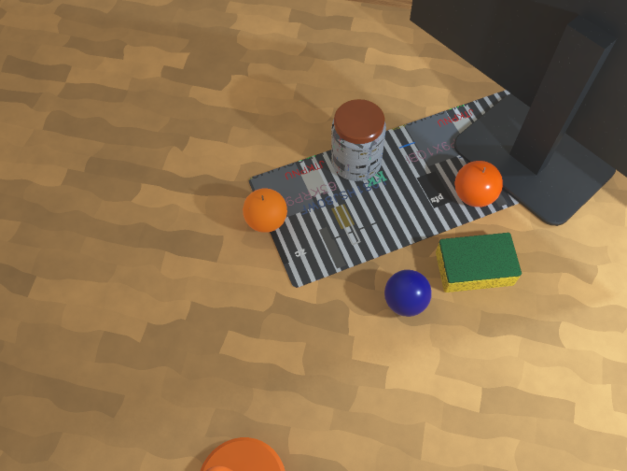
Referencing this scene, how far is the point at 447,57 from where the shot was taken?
1.089 meters

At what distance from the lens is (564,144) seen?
0.980m

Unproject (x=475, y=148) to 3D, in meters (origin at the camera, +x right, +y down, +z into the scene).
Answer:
(0.263, -0.141, 0.981)

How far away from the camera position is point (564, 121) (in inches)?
33.00

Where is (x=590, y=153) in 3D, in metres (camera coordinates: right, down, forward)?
(0.446, -0.132, 0.971)

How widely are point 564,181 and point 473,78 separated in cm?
25.1

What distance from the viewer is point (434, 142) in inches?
39.38

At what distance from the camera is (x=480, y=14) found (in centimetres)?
87.2

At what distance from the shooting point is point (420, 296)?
2.669 feet

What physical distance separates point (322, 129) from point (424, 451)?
531 millimetres

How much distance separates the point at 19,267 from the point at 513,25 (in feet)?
2.605

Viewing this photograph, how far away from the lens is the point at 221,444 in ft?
2.541

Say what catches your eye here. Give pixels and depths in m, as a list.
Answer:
- monitor [609, 98]: 0.787 m
- jar [357, 139]: 0.871 m
- sponge [478, 262]: 0.855 m
- ball [408, 292]: 0.812 m

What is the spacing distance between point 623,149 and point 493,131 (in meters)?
0.223

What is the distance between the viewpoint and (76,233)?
3.079 feet
